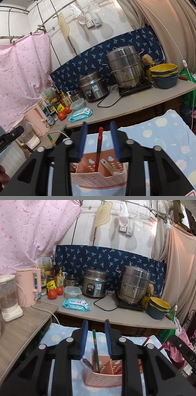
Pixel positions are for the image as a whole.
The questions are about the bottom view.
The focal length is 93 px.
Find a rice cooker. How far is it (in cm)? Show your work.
Pixel: (95, 285)
Endpoints: (92, 298), (97, 269)
Apparent span = √((97 − 92)² + (298 − 269)²) = 29 px
Physical span ≈ 26.7 cm
Depth = focal length × physical span ÷ apparent span = 93 × 26.7 ÷ 29 = 85.6 cm
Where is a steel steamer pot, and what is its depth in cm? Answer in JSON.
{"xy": [134, 284], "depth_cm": 72.1}
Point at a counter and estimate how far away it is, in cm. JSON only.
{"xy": [126, 316], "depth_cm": 68.7}
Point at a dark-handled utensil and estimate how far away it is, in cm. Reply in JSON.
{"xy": [87, 363], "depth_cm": 13.4}
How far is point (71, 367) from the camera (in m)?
0.274
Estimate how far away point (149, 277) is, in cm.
72.7
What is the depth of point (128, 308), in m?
0.804
